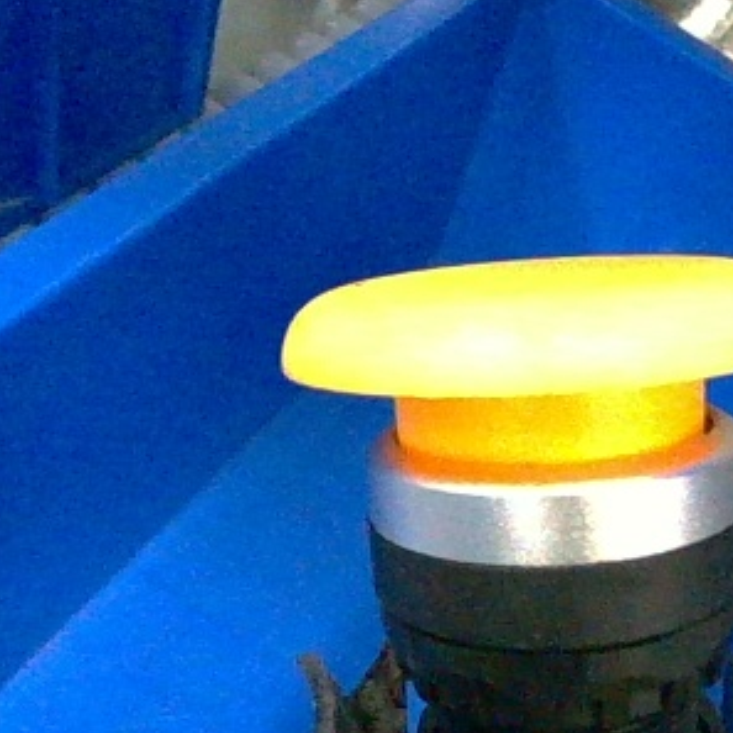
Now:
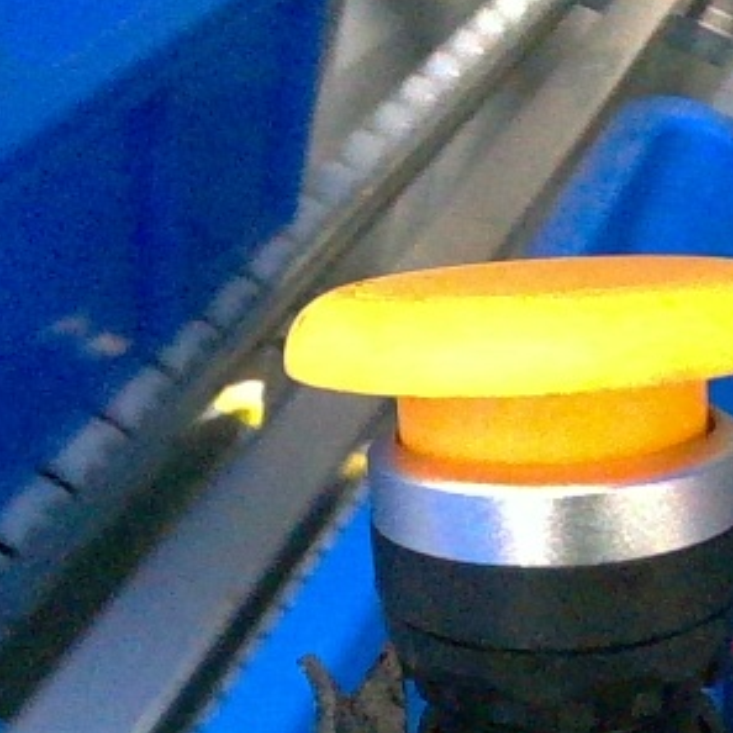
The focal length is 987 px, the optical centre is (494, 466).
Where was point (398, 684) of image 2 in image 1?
on the gripper
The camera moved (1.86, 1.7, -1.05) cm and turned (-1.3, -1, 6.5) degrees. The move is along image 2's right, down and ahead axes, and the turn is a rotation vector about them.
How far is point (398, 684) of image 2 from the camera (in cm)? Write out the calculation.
Match in image 1: it moves with the camera, so can't triangulate
Estimated depth ≈ 9.1 cm
